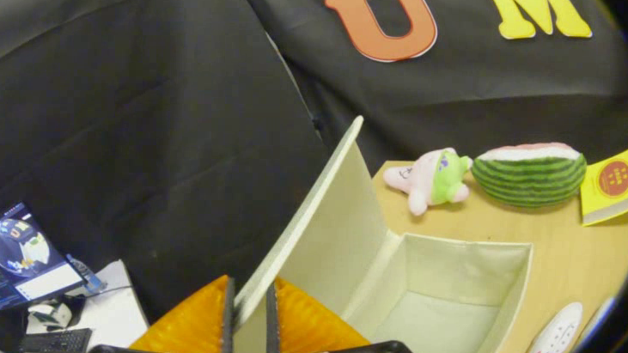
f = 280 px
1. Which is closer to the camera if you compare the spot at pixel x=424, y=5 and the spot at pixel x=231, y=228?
spot at pixel x=424, y=5
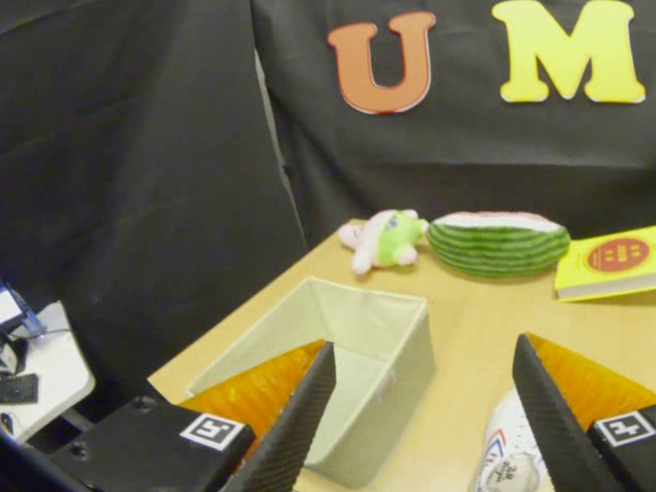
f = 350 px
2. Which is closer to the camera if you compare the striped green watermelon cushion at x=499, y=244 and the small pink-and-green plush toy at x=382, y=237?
striped green watermelon cushion
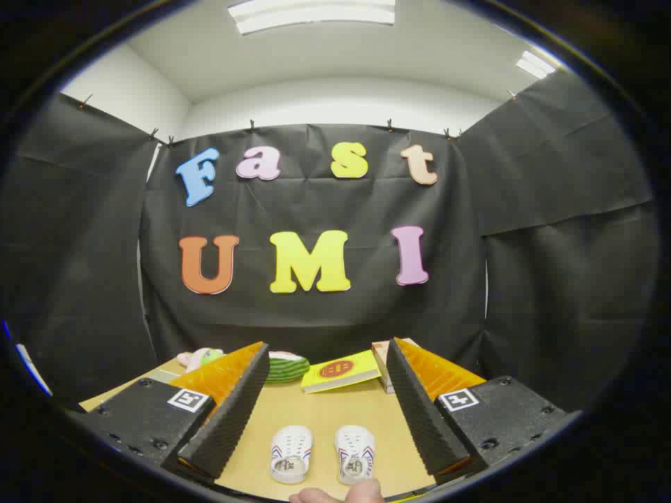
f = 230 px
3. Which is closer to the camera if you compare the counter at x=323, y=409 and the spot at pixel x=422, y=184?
counter at x=323, y=409
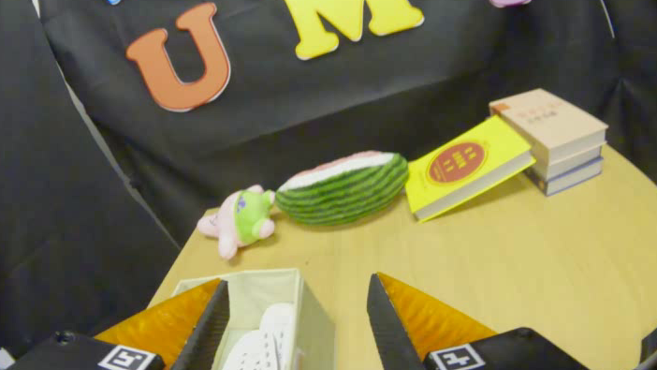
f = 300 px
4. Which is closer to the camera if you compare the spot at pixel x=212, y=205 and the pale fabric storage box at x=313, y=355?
pale fabric storage box at x=313, y=355
